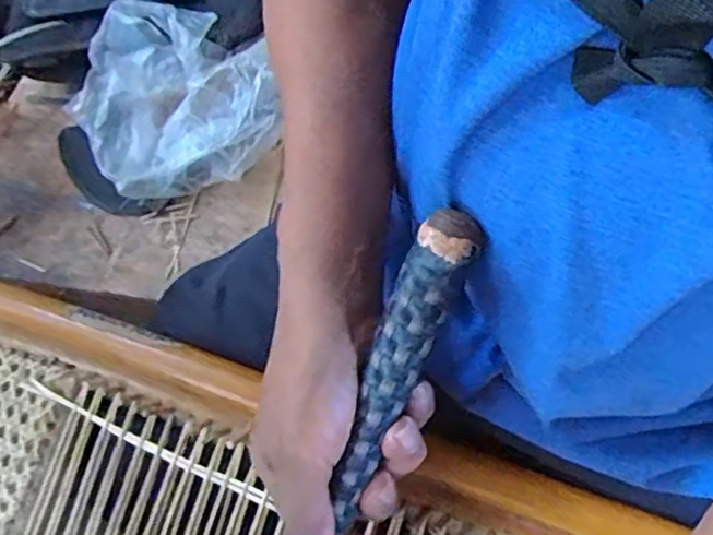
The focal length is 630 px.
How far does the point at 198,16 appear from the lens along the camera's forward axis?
58.7 cm

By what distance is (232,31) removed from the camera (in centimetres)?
60.4

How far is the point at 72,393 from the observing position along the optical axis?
44.2 centimetres

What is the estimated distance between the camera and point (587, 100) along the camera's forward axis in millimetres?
231

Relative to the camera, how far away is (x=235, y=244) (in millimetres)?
555

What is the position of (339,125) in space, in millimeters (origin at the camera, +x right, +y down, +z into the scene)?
(-7, -74, 321)

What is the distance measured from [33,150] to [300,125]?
409 mm

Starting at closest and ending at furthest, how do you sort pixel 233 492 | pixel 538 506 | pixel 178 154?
pixel 538 506 → pixel 233 492 → pixel 178 154

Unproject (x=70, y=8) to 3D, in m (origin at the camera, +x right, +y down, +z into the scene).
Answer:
(-0.265, -0.247, 0.611)

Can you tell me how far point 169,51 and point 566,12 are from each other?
0.452m

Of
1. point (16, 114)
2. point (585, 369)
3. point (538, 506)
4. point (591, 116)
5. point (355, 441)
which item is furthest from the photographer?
point (16, 114)

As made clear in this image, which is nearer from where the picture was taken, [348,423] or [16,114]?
[348,423]

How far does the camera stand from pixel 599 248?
0.244 m

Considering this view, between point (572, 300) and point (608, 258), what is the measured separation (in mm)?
26

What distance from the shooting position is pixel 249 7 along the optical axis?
60.7 cm

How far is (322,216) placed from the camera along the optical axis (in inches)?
12.28

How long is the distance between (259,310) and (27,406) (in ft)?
0.519

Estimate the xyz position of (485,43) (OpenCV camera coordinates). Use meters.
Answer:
(0.052, -0.089, 0.237)

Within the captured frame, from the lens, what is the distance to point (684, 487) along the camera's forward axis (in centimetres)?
31.4

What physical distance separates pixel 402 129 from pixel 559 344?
0.133 metres

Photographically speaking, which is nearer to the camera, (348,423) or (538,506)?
(348,423)

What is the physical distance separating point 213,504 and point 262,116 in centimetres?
31.1

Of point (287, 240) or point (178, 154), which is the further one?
point (178, 154)
